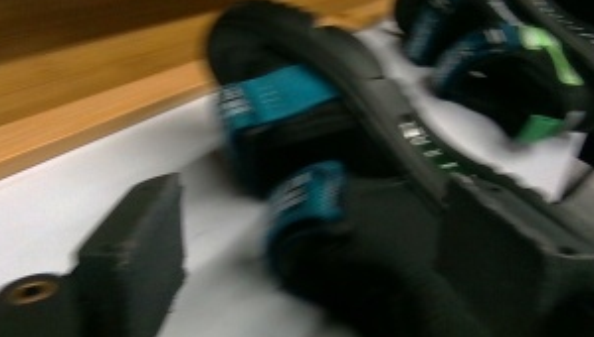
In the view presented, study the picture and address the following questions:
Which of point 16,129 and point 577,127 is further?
point 577,127

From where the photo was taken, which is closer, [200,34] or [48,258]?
[48,258]

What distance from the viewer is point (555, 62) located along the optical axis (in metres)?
0.292

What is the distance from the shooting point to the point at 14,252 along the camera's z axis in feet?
0.505

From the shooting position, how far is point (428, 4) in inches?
13.40

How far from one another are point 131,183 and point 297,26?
0.330 ft

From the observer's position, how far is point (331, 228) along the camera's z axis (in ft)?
0.408

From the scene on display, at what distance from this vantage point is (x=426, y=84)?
34.8 centimetres

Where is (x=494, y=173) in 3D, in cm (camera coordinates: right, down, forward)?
(7.2, 0.2, 16.0)

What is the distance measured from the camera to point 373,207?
13.7cm

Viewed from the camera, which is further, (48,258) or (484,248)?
(48,258)

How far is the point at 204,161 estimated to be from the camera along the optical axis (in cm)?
21.5

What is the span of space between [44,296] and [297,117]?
111 millimetres

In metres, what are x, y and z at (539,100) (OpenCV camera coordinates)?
(0.164, -0.046, 0.300)

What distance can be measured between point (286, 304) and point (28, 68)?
17.8cm

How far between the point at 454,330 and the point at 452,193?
6.7cm

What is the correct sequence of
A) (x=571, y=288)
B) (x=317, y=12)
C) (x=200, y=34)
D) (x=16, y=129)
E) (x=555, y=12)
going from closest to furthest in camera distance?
1. (x=571, y=288)
2. (x=16, y=129)
3. (x=200, y=34)
4. (x=555, y=12)
5. (x=317, y=12)

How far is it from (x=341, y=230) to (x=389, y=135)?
0.160ft

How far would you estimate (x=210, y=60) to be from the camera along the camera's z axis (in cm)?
19.2

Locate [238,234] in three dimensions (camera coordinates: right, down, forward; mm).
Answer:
(-26, 30, 191)

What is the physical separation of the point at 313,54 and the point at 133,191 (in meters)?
0.097

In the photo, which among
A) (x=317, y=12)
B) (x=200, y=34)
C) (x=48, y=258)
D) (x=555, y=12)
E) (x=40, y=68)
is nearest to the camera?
(x=48, y=258)

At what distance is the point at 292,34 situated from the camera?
6.46 inches
